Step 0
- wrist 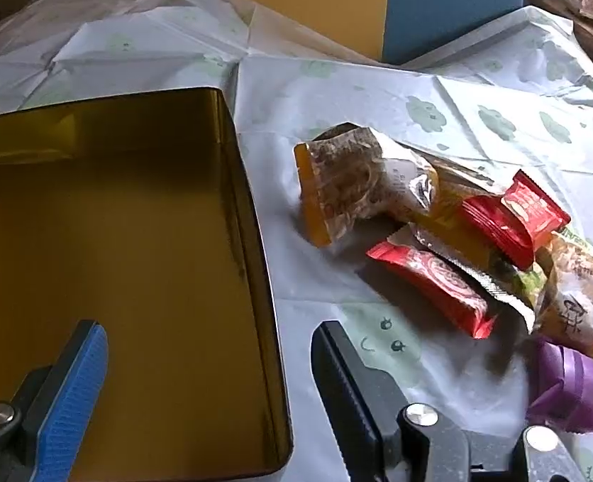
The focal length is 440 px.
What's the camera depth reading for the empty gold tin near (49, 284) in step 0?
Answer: 23.4 centimeters.
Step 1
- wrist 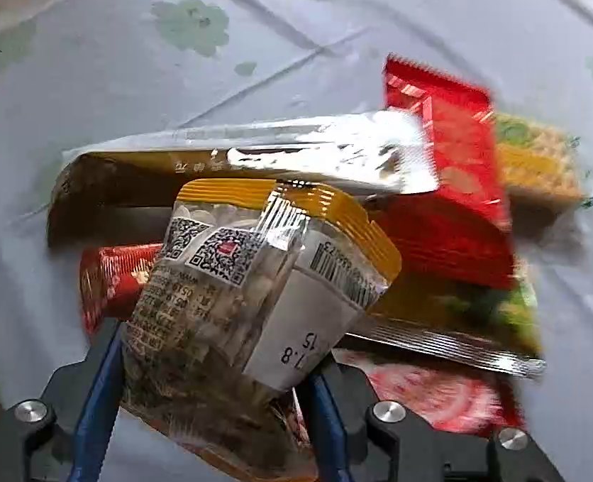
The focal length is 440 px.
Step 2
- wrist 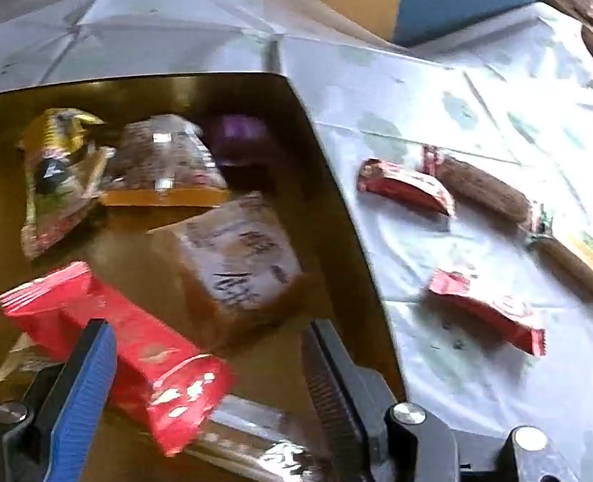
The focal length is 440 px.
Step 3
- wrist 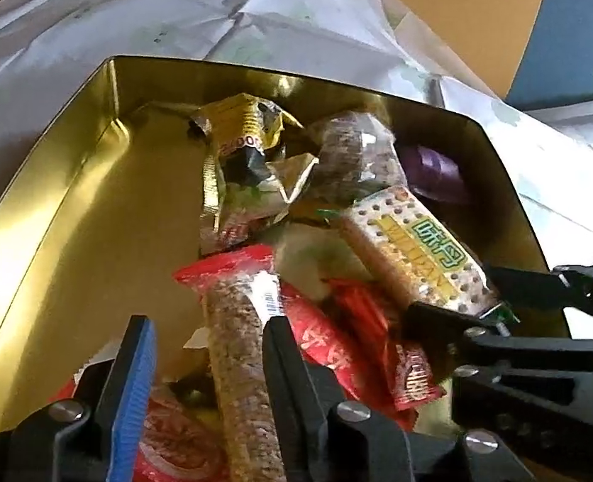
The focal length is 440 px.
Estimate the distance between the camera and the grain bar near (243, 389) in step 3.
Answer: 14.5 centimeters.
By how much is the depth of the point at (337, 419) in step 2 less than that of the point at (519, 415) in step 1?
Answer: 6.1 centimeters.
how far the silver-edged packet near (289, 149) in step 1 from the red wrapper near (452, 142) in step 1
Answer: 6.8 centimeters.
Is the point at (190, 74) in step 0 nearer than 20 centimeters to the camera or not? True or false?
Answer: False.
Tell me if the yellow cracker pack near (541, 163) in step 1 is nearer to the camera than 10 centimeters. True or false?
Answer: False.
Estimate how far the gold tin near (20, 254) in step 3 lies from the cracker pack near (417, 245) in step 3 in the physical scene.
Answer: 19.9 centimeters.
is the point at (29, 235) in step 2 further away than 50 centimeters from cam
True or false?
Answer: False.
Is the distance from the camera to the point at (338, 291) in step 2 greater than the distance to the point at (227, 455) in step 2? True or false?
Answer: True.
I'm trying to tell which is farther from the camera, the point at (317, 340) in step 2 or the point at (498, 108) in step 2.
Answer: The point at (498, 108) in step 2.
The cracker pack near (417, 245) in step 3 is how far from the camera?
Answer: 21.3 centimeters.
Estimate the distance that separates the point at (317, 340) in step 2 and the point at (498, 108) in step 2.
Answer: 46.1 centimeters.
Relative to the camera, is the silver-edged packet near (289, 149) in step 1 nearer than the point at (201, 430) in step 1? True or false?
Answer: False.
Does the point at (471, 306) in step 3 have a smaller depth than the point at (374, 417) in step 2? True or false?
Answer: False.
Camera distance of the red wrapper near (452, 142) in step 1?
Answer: 16.8 centimeters.
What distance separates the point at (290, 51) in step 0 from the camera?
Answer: 81.8 centimeters.
